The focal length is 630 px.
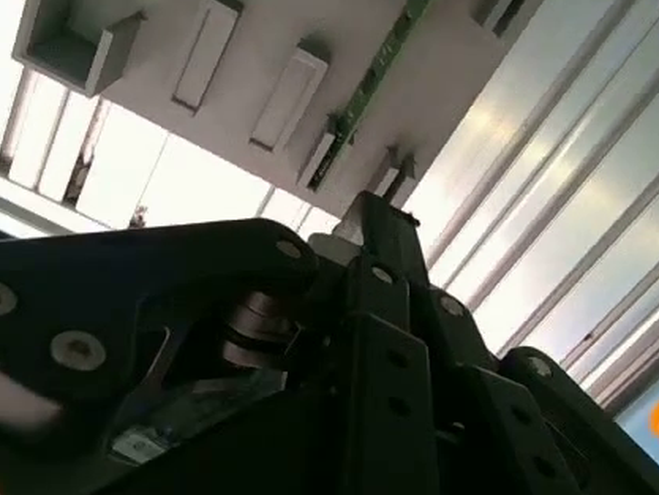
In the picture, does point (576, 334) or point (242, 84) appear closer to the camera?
point (242, 84)

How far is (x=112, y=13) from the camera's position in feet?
0.99

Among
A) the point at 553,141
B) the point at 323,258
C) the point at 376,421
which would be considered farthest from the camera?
the point at 553,141

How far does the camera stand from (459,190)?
1.135 ft

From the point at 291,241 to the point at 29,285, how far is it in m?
0.05

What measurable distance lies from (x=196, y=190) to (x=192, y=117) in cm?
4.7

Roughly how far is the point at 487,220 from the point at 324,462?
29.3 cm

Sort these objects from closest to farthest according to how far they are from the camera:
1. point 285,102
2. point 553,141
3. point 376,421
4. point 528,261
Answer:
point 376,421
point 285,102
point 553,141
point 528,261

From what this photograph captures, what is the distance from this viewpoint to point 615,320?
1.255 ft

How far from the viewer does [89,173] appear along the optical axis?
0.35 m

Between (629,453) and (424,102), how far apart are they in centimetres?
23.5

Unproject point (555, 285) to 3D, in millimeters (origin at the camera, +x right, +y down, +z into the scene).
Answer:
(135, 23, 372)

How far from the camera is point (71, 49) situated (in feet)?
0.98

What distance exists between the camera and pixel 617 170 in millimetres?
334

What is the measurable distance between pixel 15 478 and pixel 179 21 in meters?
0.27

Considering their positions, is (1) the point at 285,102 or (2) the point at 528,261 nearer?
(1) the point at 285,102

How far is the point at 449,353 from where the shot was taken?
0.11m

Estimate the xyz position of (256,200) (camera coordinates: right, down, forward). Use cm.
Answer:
(-4.1, -2.7, 35.6)

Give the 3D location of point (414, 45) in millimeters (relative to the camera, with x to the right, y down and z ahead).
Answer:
(41, -97, 301)

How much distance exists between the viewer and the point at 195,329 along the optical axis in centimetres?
11.0

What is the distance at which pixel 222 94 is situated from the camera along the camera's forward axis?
317mm

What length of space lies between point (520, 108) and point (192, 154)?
0.17 metres

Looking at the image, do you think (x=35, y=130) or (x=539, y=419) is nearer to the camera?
(x=539, y=419)
